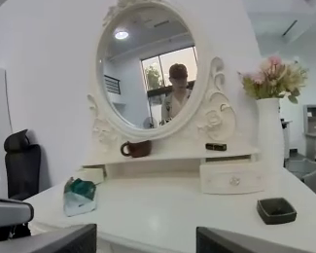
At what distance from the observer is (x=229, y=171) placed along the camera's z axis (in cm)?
33.9

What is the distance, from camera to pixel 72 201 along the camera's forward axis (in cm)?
31.2

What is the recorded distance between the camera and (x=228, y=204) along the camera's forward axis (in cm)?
29.8

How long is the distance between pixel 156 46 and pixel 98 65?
0.293 meters

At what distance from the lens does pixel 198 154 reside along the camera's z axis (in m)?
0.453

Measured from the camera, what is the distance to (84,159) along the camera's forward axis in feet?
2.503

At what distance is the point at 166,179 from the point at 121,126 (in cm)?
31.4

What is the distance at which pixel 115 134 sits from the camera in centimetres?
67.6

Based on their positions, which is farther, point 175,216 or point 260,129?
point 260,129

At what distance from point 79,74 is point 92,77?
0.450 feet

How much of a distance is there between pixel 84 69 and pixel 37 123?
23.77 inches

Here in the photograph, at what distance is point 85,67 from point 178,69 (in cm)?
49.1

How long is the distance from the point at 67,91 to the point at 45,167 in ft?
2.086

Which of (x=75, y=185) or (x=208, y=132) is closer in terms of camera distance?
(x=75, y=185)

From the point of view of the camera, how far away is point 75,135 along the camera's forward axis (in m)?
0.775

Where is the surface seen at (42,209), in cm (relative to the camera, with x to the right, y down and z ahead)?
(-39.4, 26.9, 35.7)

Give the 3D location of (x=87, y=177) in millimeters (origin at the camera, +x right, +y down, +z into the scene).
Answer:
(-297, 210, 551)

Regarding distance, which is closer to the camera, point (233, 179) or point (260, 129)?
point (233, 179)

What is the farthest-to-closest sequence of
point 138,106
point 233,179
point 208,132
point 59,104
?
point 59,104
point 138,106
point 208,132
point 233,179

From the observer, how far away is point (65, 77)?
2.568ft

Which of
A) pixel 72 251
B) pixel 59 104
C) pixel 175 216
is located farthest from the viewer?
pixel 59 104

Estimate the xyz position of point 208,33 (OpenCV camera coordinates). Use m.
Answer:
(0.199, -0.367, 0.541)

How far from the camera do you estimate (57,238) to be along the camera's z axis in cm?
4.7
